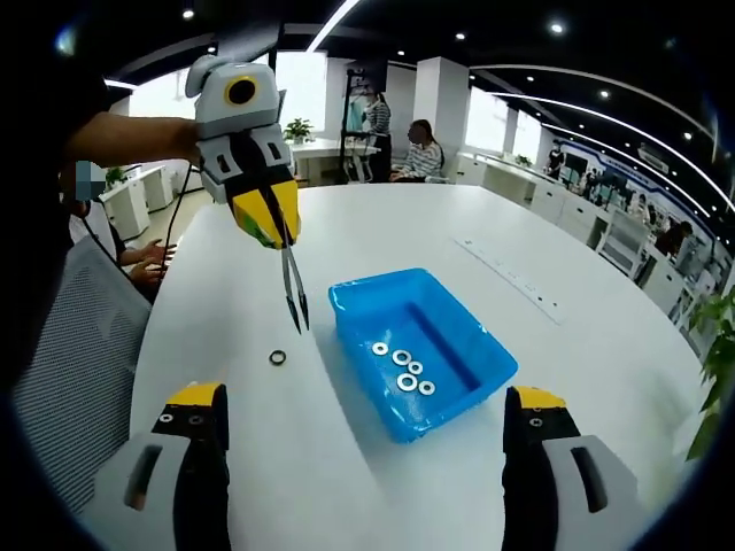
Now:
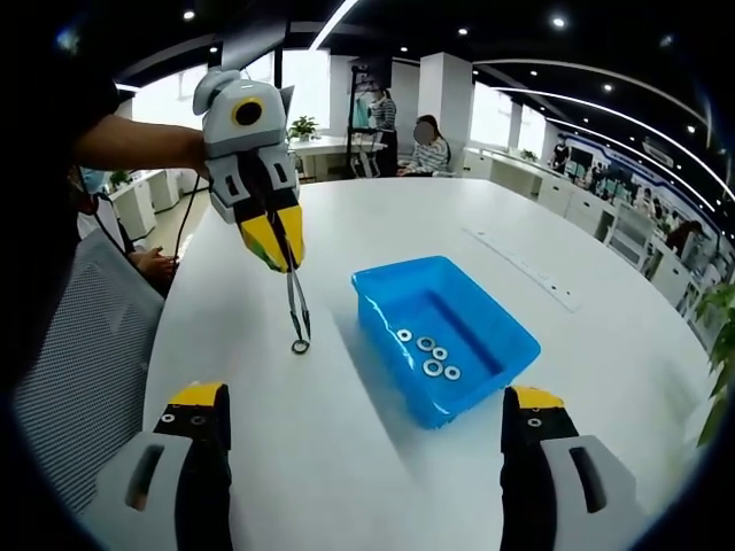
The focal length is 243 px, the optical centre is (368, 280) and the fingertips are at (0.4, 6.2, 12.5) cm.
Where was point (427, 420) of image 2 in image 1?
[399, 435]
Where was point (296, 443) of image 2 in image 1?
[274, 452]
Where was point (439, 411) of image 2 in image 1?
[411, 426]
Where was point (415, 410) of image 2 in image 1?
[387, 425]
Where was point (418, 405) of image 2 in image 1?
[390, 420]
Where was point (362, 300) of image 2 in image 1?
[339, 312]
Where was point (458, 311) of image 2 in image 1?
[437, 325]
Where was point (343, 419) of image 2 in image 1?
[318, 431]
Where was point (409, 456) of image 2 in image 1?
[382, 470]
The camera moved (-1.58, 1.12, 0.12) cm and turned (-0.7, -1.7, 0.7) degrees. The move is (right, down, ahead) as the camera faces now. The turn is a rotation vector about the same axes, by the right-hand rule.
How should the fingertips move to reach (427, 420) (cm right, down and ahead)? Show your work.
Match in image 1: (399, 435)
Lens distortion: too large to triangulate
Estimated depth ≈ 16.1 cm
Right of the camera ≈ 4.5 cm
Down from the camera ≈ 10.8 cm
Offset = (right, down, depth) - fingertips = (4.5, 10.8, 16.1) - (0.4, 6.2, 12.5) = (4.1, 4.6, 3.6) cm
Would the fingertips close on that exact spot? no
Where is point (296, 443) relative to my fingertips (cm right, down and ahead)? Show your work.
Match in image 1: (274, 452)
Lens distortion: too large to triangulate
Estimated depth ≈ 15.4 cm
Right of the camera ≈ -5.7 cm
Down from the camera ≈ 12.8 cm
Offset = (right, down, depth) - fingertips = (-5.7, 12.8, 15.4) - (0.4, 6.2, 12.5) = (-6.1, 6.6, 2.9) cm
Would the fingertips close on that exact spot? no
